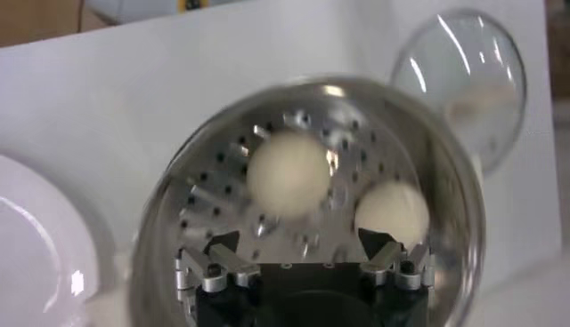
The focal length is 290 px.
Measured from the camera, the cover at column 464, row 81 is 50.0 centimetres away.
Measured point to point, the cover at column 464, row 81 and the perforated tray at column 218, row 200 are 47.0 centimetres apart.
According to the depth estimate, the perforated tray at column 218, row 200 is 26.7 centimetres from the camera.
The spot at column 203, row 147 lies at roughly 25.2 centimetres from the camera.
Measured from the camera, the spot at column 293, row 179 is 23.8 centimetres away.
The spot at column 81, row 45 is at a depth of 34.4 centimetres.
